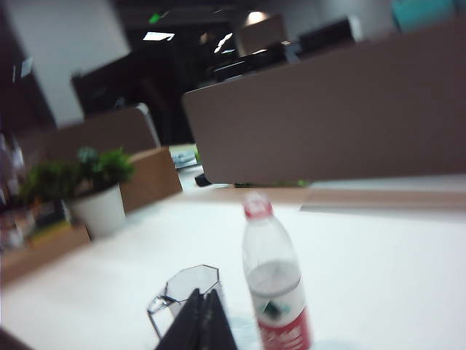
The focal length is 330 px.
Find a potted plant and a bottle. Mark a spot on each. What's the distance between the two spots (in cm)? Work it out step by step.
Potted plant: pixel (98, 189), depth ~ 99.4 cm
Bottle: pixel (276, 285), depth ~ 36.0 cm
Offset across the image ~ 46.3 cm
Depth offset = 99.4 - 36.0 = 63.4 cm
Distance = sqrt(offset across the image**2 + depth offset**2) = sqrt(46.3**2 + 63.4**2) = 78.5 cm
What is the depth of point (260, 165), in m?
1.005
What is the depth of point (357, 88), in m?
0.742
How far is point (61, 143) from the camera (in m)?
1.602
